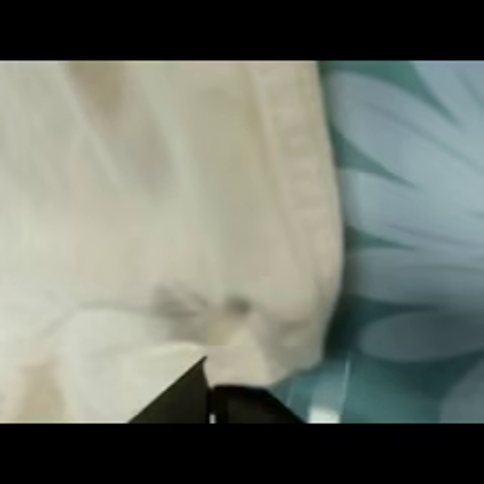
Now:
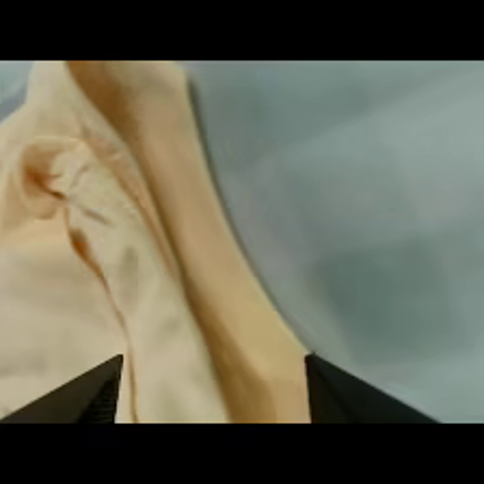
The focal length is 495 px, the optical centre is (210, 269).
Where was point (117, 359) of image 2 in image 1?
on the gripper
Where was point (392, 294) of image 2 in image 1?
out of view
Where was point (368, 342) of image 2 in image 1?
out of view
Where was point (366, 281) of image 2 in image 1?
out of view
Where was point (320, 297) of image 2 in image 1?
out of view
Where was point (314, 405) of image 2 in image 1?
on the gripper
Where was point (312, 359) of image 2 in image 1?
on the gripper
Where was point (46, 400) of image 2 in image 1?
on the gripper
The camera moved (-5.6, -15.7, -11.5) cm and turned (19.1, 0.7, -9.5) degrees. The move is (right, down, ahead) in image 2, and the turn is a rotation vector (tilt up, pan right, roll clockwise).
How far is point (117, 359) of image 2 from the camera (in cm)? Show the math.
Match in image 1: it moves with the camera, so can't triangulate
Depth by eye ≈ 18.7 cm
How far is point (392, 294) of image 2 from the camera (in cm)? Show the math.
Match in image 1: out of view, so can't triangulate
Depth by eye ≈ 16.8 cm
